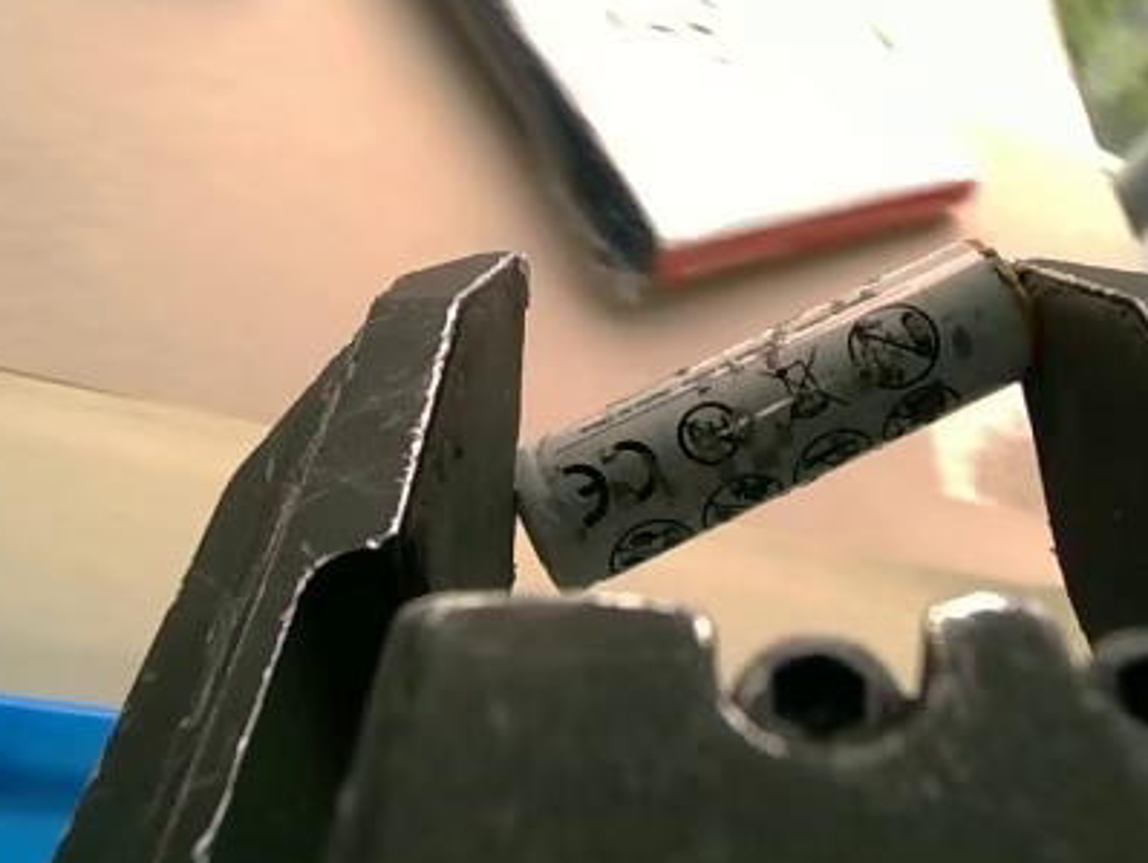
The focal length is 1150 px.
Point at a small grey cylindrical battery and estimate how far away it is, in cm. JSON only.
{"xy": [777, 411], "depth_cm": 10.2}
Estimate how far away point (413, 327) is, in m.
0.08
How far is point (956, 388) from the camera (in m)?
0.10
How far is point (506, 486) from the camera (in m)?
0.09
